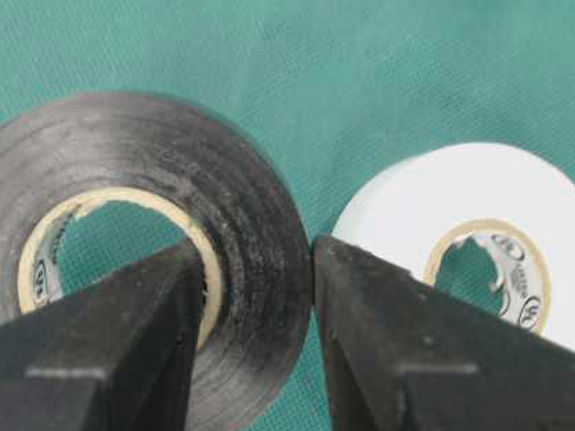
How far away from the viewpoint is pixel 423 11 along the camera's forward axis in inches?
9.85

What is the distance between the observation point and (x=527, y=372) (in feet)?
0.282

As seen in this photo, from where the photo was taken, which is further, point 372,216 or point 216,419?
point 372,216

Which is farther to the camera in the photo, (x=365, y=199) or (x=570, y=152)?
(x=570, y=152)

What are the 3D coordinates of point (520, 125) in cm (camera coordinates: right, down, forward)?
(6.6, -2.6, 25.8)

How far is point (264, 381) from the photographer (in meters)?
0.162

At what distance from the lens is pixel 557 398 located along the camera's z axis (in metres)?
0.081

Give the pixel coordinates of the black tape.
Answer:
(119, 265)

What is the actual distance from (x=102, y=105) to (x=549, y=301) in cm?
13.6

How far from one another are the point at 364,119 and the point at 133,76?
0.205 ft

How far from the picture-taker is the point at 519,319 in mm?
240

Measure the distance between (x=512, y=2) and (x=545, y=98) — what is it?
29 mm

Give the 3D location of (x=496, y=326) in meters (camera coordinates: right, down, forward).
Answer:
(0.023, 0.012, 0.098)

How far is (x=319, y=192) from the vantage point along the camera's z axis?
0.236 meters

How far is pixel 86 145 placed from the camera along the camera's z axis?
0.508ft

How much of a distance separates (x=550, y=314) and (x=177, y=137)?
125 mm

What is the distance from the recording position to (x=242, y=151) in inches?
6.18

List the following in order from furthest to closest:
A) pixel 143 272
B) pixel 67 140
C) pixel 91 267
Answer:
1. pixel 91 267
2. pixel 67 140
3. pixel 143 272
